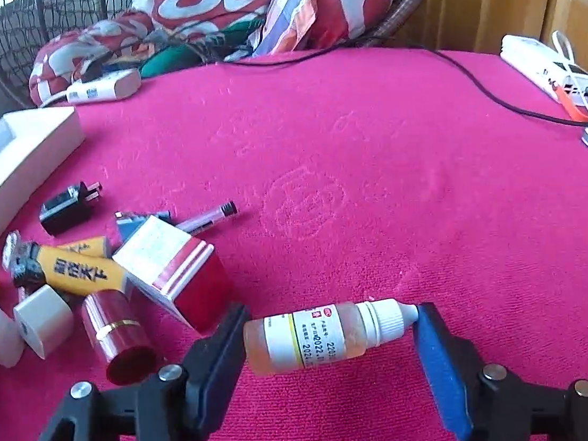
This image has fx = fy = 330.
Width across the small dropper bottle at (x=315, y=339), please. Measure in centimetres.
2.0 centimetres.
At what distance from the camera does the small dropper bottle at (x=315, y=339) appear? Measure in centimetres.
10.4 centimetres.
